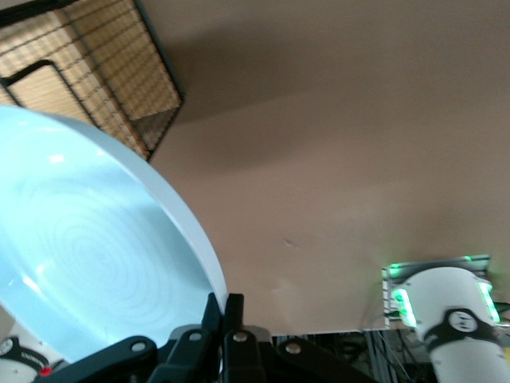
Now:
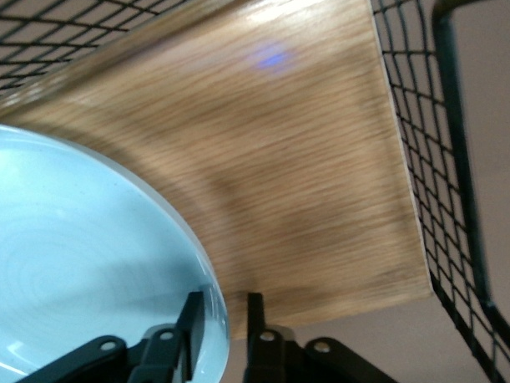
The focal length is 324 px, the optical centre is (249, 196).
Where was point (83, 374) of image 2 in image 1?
on the gripper
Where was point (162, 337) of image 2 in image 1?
on the gripper
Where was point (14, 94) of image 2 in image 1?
out of view
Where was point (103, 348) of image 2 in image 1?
on the gripper
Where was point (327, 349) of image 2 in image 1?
on the gripper
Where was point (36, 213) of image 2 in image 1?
out of view
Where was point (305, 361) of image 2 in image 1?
on the gripper
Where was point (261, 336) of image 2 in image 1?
on the gripper
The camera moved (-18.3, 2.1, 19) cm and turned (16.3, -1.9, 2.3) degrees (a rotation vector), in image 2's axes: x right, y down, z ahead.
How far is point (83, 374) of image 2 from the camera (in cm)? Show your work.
In image 1: it moves with the camera, so can't triangulate
Estimated depth ~ 9.7 cm
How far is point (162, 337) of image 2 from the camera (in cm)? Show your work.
In image 1: it moves with the camera, so can't triangulate
Estimated depth ~ 11.7 cm
